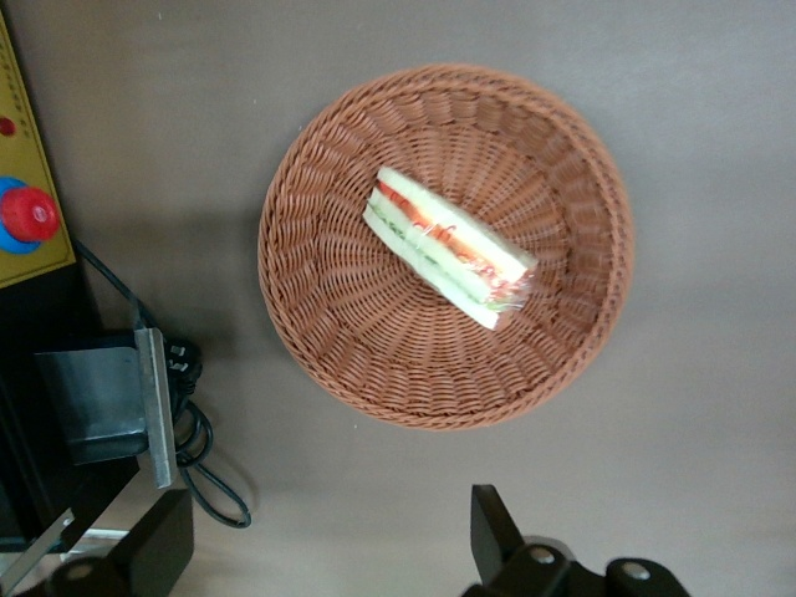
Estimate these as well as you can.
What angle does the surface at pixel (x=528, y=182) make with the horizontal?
Around 14 deg
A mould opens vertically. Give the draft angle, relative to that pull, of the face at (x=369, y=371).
Around 30 deg
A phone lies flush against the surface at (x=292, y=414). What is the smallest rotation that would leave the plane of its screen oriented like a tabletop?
Around 0 deg
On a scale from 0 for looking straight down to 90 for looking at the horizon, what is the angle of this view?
Around 19 deg
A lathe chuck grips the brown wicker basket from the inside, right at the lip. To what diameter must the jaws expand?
Around 27.5 centimetres
